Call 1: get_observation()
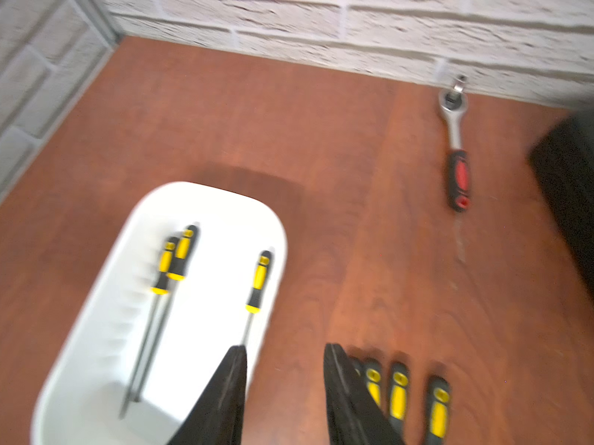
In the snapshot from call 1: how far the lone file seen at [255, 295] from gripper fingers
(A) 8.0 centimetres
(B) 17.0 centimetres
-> (B) 17.0 centimetres
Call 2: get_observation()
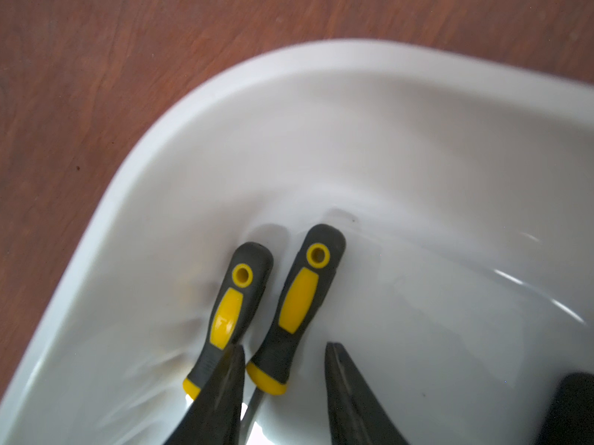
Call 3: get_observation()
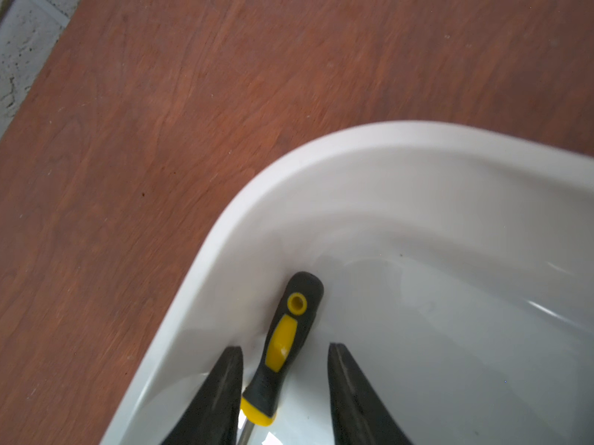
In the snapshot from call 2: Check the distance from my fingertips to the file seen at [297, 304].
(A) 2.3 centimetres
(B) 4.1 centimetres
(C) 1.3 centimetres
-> (A) 2.3 centimetres
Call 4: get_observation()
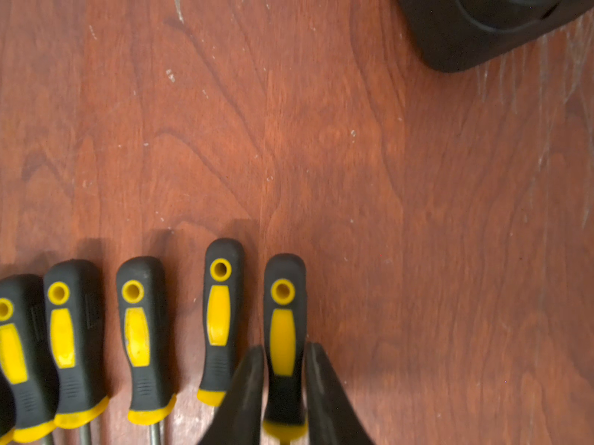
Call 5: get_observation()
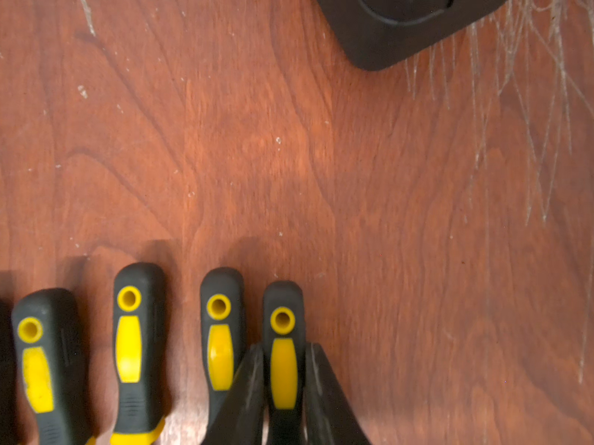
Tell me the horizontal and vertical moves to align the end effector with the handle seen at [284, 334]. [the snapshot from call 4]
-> Left: 0.3 centimetres, up: 1.5 centimetres.
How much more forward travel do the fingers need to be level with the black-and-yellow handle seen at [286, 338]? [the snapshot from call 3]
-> 0.9 centimetres.
